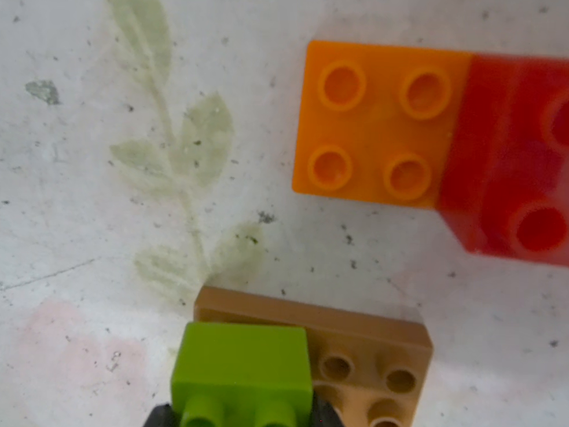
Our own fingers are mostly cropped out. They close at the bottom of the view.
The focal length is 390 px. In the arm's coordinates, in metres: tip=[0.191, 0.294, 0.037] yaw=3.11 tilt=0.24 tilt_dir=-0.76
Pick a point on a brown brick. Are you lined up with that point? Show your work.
Brown brick: at (378, 379)
Going straight down, the gripper lands at: (238, 424)
Gap right in the image ≈ 0.035 m
Gap up in the image ≈ 0.005 m
Image right, in the arm's axes = (cos(yaw), sin(yaw)) = (cos(3.11), sin(3.11)) = (-1.000, 0.032)
Image up, in the arm's axes = (-sin(yaw), cos(yaw)) = (-0.032, -1.000)
Move = gap right × image right + gap up × image up = 0.035 × (-1.000, 0.032) + 0.005 × (-0.032, -1.000) = (-0.035, -0.004) m
Goal = tip + move = (0.191, 0.294) + (-0.035, -0.004) = (0.156, 0.290) m
Distance to move = √((-0.035)² + (-0.004)²) = 0.035 m
Lined up (within 0.02 m)? 0.035 ≥ 0.02, so no
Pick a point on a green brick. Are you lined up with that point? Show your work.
Green brick: at (242, 362)
Going straight down, the gripper lands at: (238, 424)
Gap right in the image ≈ 0.000 m
Gap up in the image ≈ 0.016 m
Image right, in the arm's axes = (cos(yaw), sin(yaw)) = (cos(3.11), sin(3.11)) = (-1.000, 0.032)
Image up, in the arm's axes = (-sin(yaw), cos(yaw)) = (-0.032, -1.000)
Move = gap right × image right + gap up × image up = 0.000 × (-1.000, 0.032) + 0.016 × (-0.032, -1.000) = (-0.001, -0.016) m
Goal = tip + move = (0.191, 0.294) + (-0.001, -0.016) = (0.190, 0.278) m
Distance to move = √((-0.001)² + (-0.016)²) = 0.016 m
Lined up (within 0.02 m)? 0.016 < 0.02, so yes
